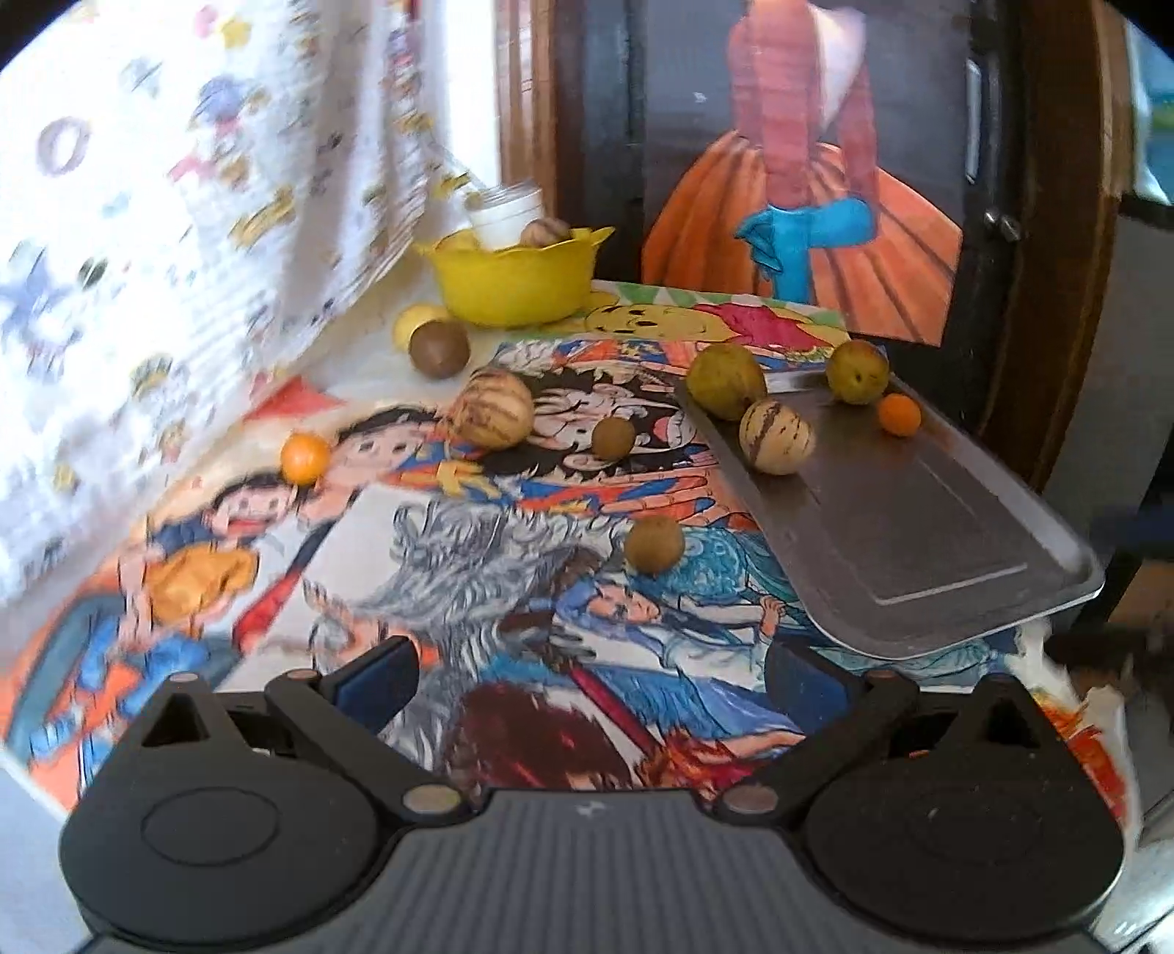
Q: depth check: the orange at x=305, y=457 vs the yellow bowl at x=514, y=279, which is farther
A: the yellow bowl
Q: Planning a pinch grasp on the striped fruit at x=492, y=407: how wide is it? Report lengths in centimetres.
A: roughly 5.2 centimetres
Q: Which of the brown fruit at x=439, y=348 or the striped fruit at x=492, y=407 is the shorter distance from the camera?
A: the striped fruit
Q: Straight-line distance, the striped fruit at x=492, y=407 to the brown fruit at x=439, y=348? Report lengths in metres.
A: roughly 0.158 metres
